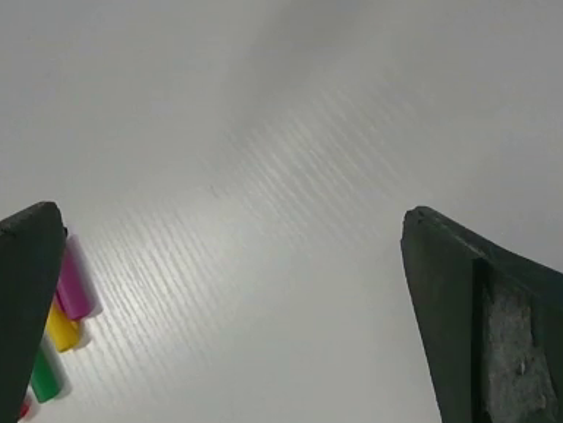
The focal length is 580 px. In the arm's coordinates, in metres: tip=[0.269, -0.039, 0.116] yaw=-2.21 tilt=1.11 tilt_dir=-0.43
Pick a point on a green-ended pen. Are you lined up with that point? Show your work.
Green-ended pen: pixel (46, 385)
Going straight down, the gripper lands at: (343, 230)
Error right in the picture ~ -0.148 m
Error up in the picture ~ -0.075 m
Picture right, in the arm's axes = (cos(yaw), sin(yaw)) = (cos(-2.21), sin(-2.21)) = (-0.597, -0.803)
Picture up, in the arm's axes = (-sin(yaw), cos(yaw)) = (0.803, -0.597)
Move = error right * picture right + error up * picture up = -0.148 * (-0.597, -0.803) + (-0.075) * (0.803, -0.597) = (0.028, 0.164) m
New position = tip + move = (0.269, -0.039) + (0.028, 0.164) = (0.297, 0.125) m
Length of the move = sqrt(0.028**2 + 0.164**2) = 0.166 m
Lined up (within 0.02 m)? 0.166 >= 0.02, so no
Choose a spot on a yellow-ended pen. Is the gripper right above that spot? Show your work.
Yellow-ended pen: pixel (62, 328)
Going straight down, the gripper lands at: (343, 230)
Error right in the picture ~ -0.139 m
Error up in the picture ~ -0.047 m
Picture right, in the arm's axes = (cos(yaw), sin(yaw)) = (cos(-2.21), sin(-2.21)) = (-0.597, -0.803)
Picture up, in the arm's axes = (-sin(yaw), cos(yaw)) = (0.803, -0.597)
Move = error right * picture right + error up * picture up = -0.139 * (-0.597, -0.803) + (-0.047) * (0.803, -0.597) = (0.045, 0.140) m
New position = tip + move = (0.269, -0.039) + (0.045, 0.140) = (0.314, 0.101) m
Length of the move = sqrt(0.045**2 + 0.140**2) = 0.147 m
Lined up (within 0.02 m)? 0.147 >= 0.02, so no
